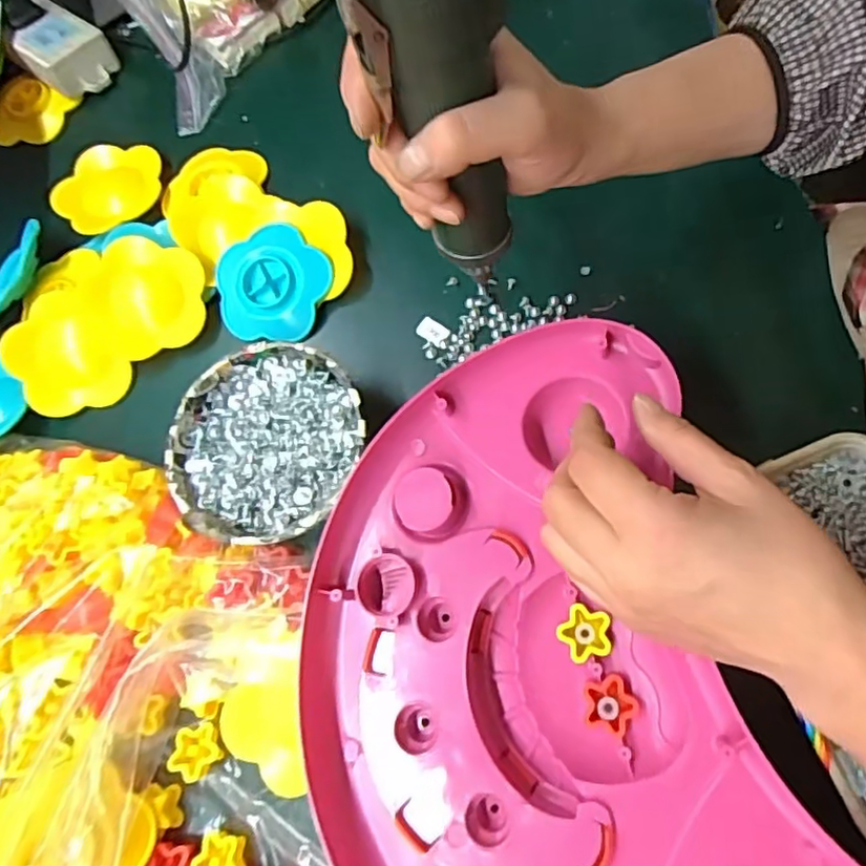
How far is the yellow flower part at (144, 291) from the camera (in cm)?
43.7
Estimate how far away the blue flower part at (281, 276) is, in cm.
43.5
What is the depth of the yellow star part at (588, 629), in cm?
32.7
